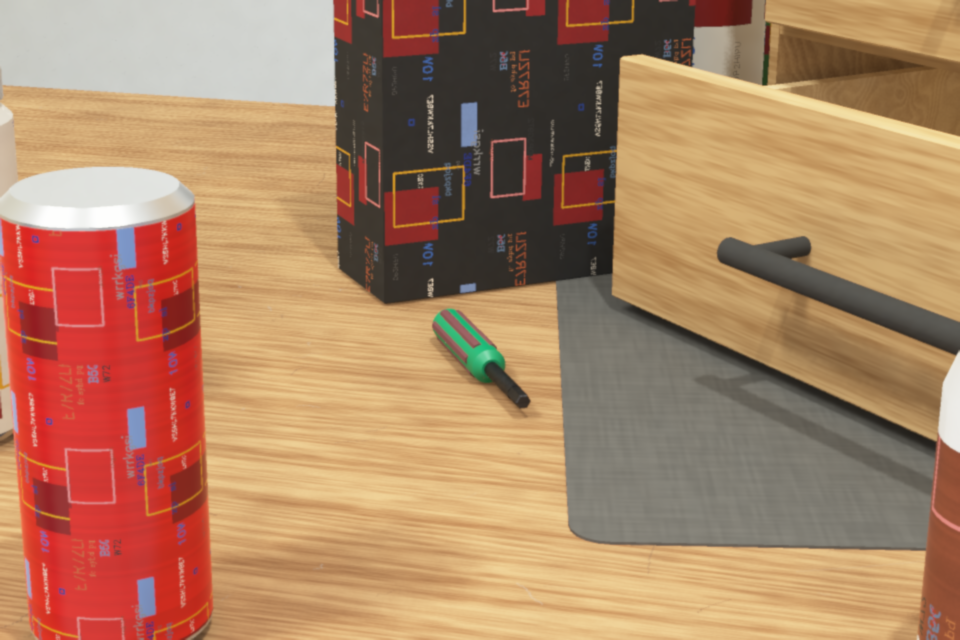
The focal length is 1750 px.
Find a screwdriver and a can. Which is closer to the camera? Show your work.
Screwdriver: at (476, 353), depth ≈ 70.7 cm
Can: at (108, 403), depth ≈ 46.7 cm
Depths: 46.7 < 70.7
Closer: can
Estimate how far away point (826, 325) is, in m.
0.676
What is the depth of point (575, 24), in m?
0.802
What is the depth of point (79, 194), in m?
0.466
